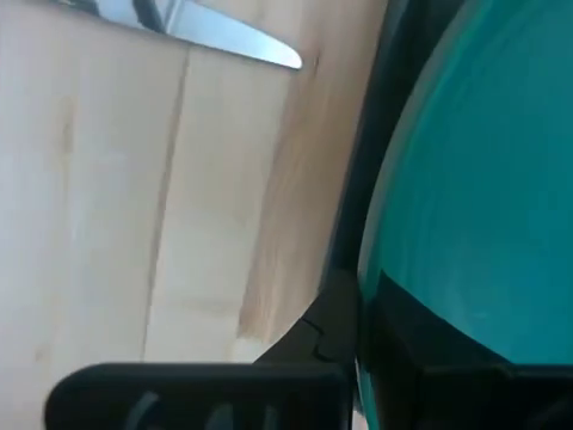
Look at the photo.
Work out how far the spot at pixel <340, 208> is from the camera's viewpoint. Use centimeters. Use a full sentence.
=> The spot at pixel <340, 208> sits 17.9 cm from the camera.
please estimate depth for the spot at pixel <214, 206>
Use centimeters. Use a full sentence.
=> Looking through the camera, the spot at pixel <214, 206> is about 18.6 cm away.
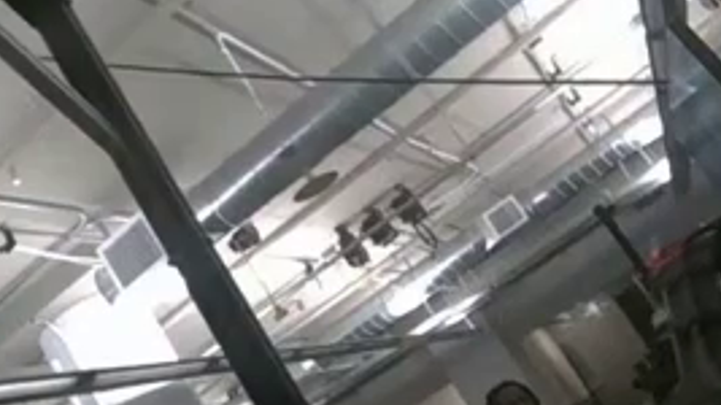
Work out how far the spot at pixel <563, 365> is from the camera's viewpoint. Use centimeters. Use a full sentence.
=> The spot at pixel <563, 365> sits 481.0 cm from the camera.
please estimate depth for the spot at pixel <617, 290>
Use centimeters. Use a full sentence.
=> Looking through the camera, the spot at pixel <617, 290> is about 486.0 cm away.
